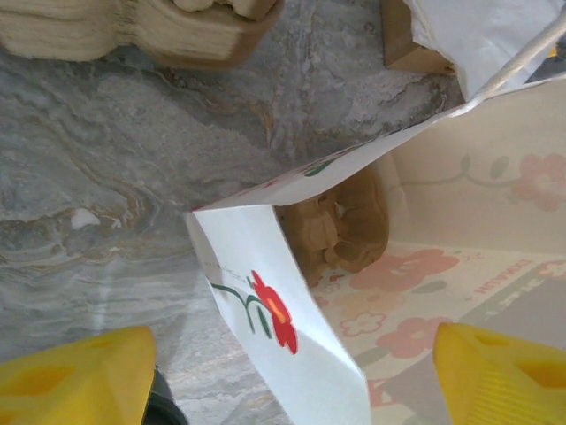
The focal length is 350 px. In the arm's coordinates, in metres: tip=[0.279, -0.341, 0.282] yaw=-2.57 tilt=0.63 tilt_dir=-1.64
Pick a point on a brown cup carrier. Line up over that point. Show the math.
Brown cup carrier: at (65, 30)
Where the gripper would land: (184, 261)
Offset right in the picture ≈ -0.086 m
Offset up in the picture ≈ 0.161 m
Picture right, in the arm's axes = (cos(yaw), sin(yaw)) = (cos(-2.57), sin(-2.57)) = (-0.841, -0.541)
Picture up, in the arm's axes = (-sin(yaw), cos(yaw)) = (0.541, -0.841)
Move = offset right × picture right + offset up × picture up = -0.086 × (-0.841, -0.541) + 0.161 × (0.541, -0.841) = (0.159, -0.089) m
New position = tip + move = (0.279, -0.341) + (0.159, -0.089) = (0.438, -0.430) m
Distance to move = √(0.159² + (-0.089)²) = 0.182 m
Lined up already (within 0.02 m)? 0.182 ≥ 0.02, so no
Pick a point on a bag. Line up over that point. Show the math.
Bag: at (470, 181)
Where the gripper would land: (184, 261)
Offset right in the picture ≈ 0.203 m
Offset up in the picture ≈ 0.068 m
Picture right, in the arm's axes = (cos(yaw), sin(yaw)) = (cos(-2.57), sin(-2.57)) = (-0.841, -0.541)
Picture up, in the arm's axes = (-sin(yaw), cos(yaw)) = (0.541, -0.841)
Move = offset right × picture right + offset up × picture up = 0.203 × (-0.841, -0.541) + 0.068 × (0.541, -0.841) = (-0.134, -0.167) m
New position = tip + move = (0.279, -0.341) + (-0.134, -0.167) = (0.145, -0.508) m
Distance to move = √((-0.134)² + (-0.167)²) = 0.214 m
Lined up already (within 0.02 m)? 0.214 ≥ 0.02, so no
